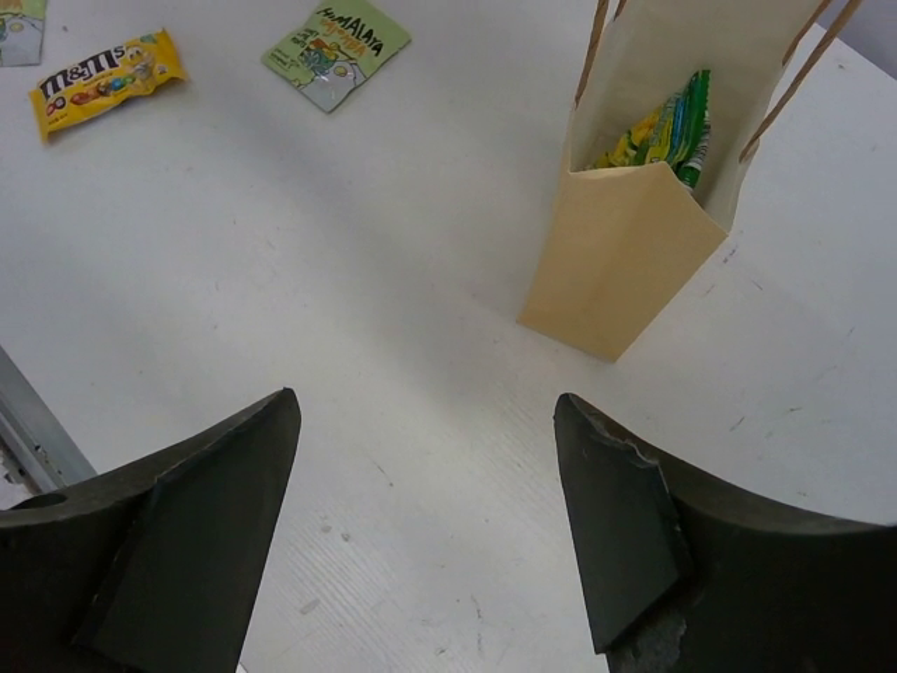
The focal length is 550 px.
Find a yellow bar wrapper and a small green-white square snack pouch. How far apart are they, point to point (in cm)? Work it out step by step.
Yellow bar wrapper: pixel (86, 90), depth ≈ 46.4 cm
Small green-white square snack pouch: pixel (346, 41), depth ≈ 48.8 cm
Difference across the image ≈ 22.5 cm
Depth difference = 48.8 − 46.4 = 2.4 cm
Straight-line distance = √(difference across the image² + depth difference²) = √(22.5² + 2.4²) = 22.6 cm
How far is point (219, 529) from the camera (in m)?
0.098
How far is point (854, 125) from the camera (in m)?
0.459
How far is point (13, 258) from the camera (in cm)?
44.9
